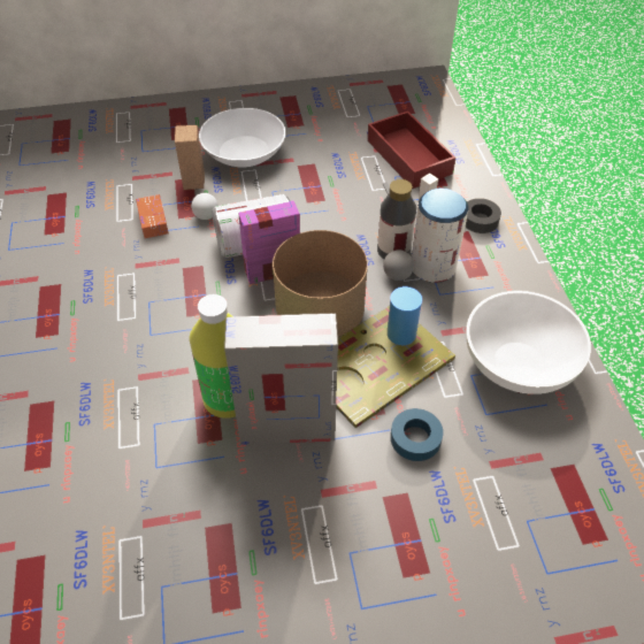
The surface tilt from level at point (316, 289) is 0°.
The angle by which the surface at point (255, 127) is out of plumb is 44°.
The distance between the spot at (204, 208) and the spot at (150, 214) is 3 inches.
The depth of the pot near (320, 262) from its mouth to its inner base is 3 inches.
